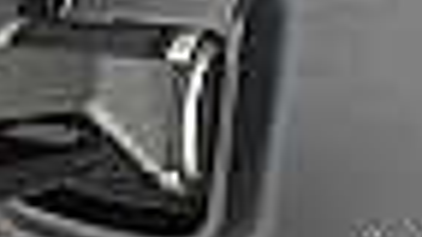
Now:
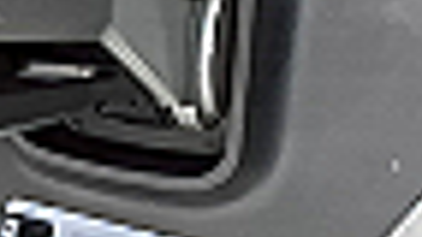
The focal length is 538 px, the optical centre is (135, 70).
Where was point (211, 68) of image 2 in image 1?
[194, 132]
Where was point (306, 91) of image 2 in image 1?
[288, 157]
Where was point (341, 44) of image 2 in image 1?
[323, 112]
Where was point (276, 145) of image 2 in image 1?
[259, 210]
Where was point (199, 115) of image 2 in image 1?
[181, 178]
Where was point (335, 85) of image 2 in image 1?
[317, 152]
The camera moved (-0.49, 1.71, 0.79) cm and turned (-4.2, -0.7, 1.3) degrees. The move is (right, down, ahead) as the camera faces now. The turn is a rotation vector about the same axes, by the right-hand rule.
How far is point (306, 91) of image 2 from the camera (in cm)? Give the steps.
Same point in image 1: (288, 157)
Lens distortion: small
Without the rotation = (288, 157) rotated by (4.2, 0.7, -1.3) degrees = (295, 114)
Disparity in y = 114 − 91 = 23 px
Pixels from centre = 114 − 70 = 44 px
Depth = (focal length × move down − pixels from centre × move ahead) ÷ disparity = (538 × 1.71 − 44 × 0.79) ÷ 23 = (919.98 − 34.76) ÷ 23 = 885.22 ÷ 23 = 38.5 cm
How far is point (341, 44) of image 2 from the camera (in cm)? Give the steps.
Same point in image 1: (323, 112)
Lens distortion: small
Without the rotation = (323, 112) rotated by (4.2, 0.7, -1.3) degrees = (330, 68)
Disparity in y = 68 − 44 = 24 px
Pixels from centre = 68 − 70 = -2 px
Depth = (focal length × move down − pixels from centre × move ahead) ÷ disparity = (538 × 1.71 − (-2) × 0.79) ÷ 24 = (919.98 − (-1.58)) ÷ 24 = 921.56 ÷ 24 = 38.4 cm
